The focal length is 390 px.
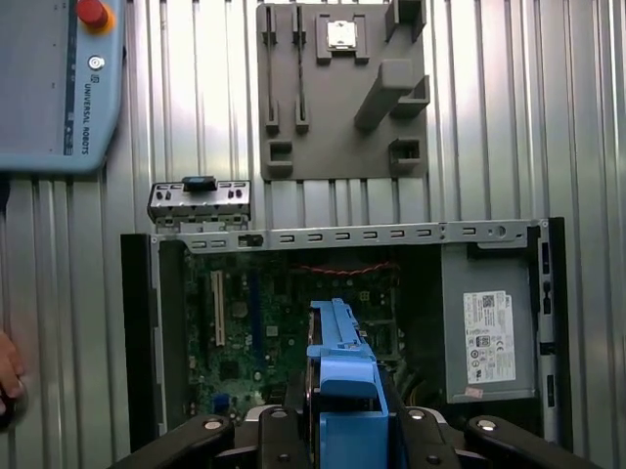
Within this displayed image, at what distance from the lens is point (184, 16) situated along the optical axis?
0.471 meters

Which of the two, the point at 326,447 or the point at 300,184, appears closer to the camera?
the point at 326,447

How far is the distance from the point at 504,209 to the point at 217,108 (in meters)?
0.382

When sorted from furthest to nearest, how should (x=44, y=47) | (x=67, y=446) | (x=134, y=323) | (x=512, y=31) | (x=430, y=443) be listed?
1. (x=512, y=31)
2. (x=67, y=446)
3. (x=44, y=47)
4. (x=134, y=323)
5. (x=430, y=443)

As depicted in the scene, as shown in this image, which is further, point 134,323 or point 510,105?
point 510,105

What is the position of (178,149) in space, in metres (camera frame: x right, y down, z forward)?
(-0.164, -0.109, 0.470)

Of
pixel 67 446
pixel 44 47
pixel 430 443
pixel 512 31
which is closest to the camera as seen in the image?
pixel 430 443

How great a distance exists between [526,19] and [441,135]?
194mm

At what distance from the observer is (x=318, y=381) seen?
0.133 metres

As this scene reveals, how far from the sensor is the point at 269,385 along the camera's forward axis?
457mm

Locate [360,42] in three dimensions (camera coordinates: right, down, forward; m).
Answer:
(0.057, -0.240, 0.467)

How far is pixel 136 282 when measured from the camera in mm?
297

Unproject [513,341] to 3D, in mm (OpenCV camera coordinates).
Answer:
(171, 88, 329)

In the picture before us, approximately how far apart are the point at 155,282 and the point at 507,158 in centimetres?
44.2

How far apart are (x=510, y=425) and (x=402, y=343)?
0.347 meters

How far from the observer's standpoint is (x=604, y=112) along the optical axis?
0.503 meters

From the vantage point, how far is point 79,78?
43.0cm

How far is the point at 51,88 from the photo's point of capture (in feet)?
1.415

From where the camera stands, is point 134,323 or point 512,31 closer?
point 134,323

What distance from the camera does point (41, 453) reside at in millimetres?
457

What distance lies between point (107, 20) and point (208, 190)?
0.853ft

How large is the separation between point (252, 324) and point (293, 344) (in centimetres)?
5.4

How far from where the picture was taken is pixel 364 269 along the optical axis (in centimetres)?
45.7
